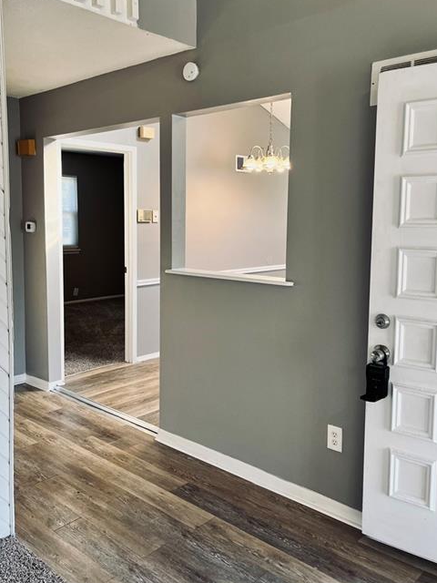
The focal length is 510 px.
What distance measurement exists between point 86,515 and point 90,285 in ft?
20.5

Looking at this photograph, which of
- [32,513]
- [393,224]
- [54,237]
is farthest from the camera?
[54,237]

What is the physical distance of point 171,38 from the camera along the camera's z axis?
9.16 feet

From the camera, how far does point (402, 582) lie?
215 cm

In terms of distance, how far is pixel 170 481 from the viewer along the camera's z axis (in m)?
2.91

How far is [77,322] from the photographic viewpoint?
6.89m

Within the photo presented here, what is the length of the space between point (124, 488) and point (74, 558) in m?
0.60

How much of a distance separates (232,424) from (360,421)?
829 millimetres

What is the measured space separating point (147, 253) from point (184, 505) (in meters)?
2.81

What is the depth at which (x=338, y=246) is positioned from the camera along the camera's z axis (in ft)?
8.08

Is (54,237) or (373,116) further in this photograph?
(54,237)

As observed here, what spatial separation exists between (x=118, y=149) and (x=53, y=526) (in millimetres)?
3238

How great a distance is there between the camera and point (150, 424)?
3677 millimetres

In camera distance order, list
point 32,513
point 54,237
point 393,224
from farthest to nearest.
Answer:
point 54,237 > point 32,513 > point 393,224

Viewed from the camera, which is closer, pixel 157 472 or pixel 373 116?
pixel 373 116

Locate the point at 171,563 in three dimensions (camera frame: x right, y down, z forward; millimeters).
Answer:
(-202, 1160, 2234)

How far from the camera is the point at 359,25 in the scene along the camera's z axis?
2.29m

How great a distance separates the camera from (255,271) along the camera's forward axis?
5.70m

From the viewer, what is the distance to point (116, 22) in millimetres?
2521

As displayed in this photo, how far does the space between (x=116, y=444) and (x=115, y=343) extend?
2.61 m

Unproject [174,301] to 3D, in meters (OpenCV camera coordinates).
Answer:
(-0.28, 0.07, 3.25)

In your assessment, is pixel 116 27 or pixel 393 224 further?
pixel 116 27

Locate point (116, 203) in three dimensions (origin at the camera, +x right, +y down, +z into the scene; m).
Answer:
(-1.76, -1.51, 8.68)
